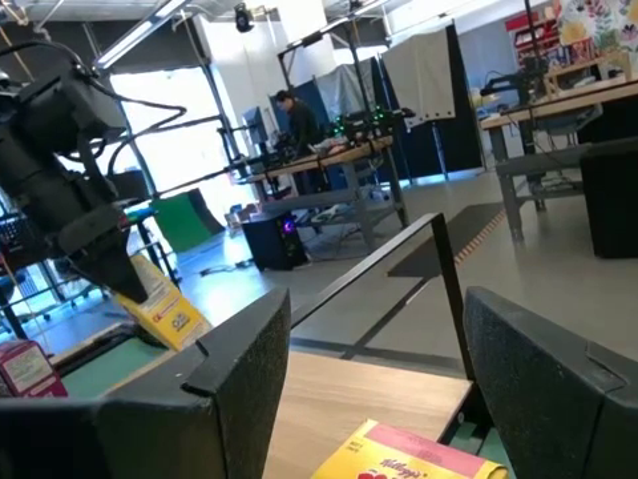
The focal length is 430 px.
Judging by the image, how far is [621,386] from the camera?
5.7cm

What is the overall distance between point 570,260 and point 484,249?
535 mm

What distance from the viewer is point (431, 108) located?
2.425m

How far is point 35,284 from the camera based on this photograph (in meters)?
3.621

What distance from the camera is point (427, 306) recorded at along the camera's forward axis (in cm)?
215.7

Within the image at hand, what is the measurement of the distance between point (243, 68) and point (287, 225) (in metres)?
2.271

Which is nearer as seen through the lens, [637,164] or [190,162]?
[637,164]

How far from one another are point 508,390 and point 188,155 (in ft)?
16.670

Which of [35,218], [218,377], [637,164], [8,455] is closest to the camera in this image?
[8,455]

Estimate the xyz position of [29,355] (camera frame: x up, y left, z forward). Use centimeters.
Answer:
(-13.5, 33.5, 52.1)

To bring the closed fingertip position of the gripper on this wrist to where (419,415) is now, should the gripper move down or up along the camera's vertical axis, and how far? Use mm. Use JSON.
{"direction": "down", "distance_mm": 108}

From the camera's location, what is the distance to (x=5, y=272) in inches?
140.76

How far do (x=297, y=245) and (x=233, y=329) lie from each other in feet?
11.272

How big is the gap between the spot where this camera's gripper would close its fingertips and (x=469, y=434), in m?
0.271

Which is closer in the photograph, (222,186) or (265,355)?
(265,355)

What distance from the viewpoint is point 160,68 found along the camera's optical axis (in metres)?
4.763

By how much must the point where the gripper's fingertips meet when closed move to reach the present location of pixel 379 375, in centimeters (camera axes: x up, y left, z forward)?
(-10.0, -3.5, 26.4)

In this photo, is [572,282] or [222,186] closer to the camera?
[572,282]

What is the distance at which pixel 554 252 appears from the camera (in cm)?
232.7

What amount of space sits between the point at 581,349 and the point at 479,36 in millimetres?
4069

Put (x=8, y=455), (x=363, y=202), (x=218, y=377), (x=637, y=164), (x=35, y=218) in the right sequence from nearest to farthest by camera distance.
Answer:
(x=8, y=455) < (x=218, y=377) < (x=35, y=218) < (x=637, y=164) < (x=363, y=202)

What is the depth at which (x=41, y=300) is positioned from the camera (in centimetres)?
363.7

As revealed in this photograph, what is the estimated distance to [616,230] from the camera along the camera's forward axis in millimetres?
2089

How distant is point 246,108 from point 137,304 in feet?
15.612

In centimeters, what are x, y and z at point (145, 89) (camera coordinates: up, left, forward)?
(159.5, 184.4, 473.3)

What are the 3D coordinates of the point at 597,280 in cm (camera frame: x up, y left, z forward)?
(-19.3, -131.9, 194.8)

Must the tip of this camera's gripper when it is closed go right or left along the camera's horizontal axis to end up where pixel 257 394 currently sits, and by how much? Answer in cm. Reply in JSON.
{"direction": "left", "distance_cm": 2.9}
